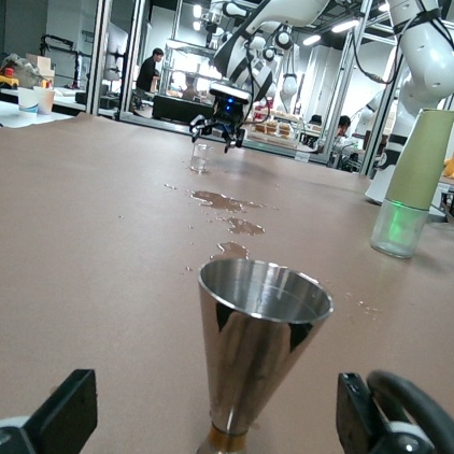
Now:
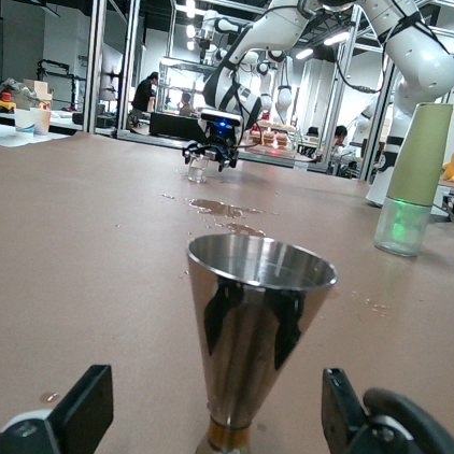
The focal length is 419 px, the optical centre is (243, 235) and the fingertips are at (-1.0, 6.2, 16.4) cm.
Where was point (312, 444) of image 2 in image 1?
[302, 443]
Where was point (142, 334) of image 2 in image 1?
[144, 330]
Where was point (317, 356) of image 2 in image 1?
[309, 358]
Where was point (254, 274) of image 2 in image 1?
[258, 296]
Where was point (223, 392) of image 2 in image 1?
[224, 402]
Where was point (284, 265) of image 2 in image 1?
[286, 289]
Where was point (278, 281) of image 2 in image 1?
[279, 305]
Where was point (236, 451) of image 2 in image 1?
out of view
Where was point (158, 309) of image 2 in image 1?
[160, 306]
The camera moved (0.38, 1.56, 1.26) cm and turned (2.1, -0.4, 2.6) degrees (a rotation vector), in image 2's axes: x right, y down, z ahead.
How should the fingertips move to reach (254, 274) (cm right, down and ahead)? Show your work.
Same point in image 1: (258, 296)
Lens distortion: small
Without the rotation = (258, 296) rotated by (-2.1, 0.4, -2.6) degrees = (264, 311)
Parallax in y = 311 - 274 = 37 px
Pixels from centre = 311 - 235 = 76 px
Depth = (focal length × move down - pixels from centre × move ahead) / parallax = (419 × 1.56 - 76 × 1.26) / 37 = (653.64 - 95.76) / 37 = 557.88 / 37 = 15.1 cm
Right of the camera = (x - centre x) × depth / focal length = (254 - 243) × 15.1 / 419 = 0.4 cm
Down from the camera = (y - centre y) × depth / focal length = (274 - 235) × 15.1 / 419 = 1.4 cm
Offset = (right, down, depth) - fingertips = (0.4, 1.4, 15.1) - (-1.0, 6.2, 16.4) = (1.4, -4.8, -1.3) cm
Would the fingertips close on that exact spot? no
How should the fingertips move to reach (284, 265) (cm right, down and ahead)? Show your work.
Same point in image 1: (286, 289)
Lens distortion: small
Without the rotation = (286, 289) rotated by (-2.1, 0.4, -2.6) degrees = (292, 303)
Parallax in y = 303 - 265 = 38 px
Pixels from centre = 303 - 235 = 68 px
Depth = (focal length × move down - pixels from centre × move ahead) / parallax = (419 × 1.56 - 68 × 1.26) / 38 = (653.64 - 85.68) / 38 = 567.96 / 38 = 14.9 cm
Right of the camera = (x - centre x) × depth / focal length = (284 - 243) × 14.9 / 419 = 1.5 cm
Down from the camera = (y - centre y) × depth / focal length = (265 - 235) × 14.9 / 419 = 1.1 cm
Offset = (right, down, depth) - fingertips = (1.5, 1.1, 14.9) - (-1.0, 6.2, 16.4) = (2.5, -5.1, -1.5) cm
Would the fingertips close on that exact spot? no
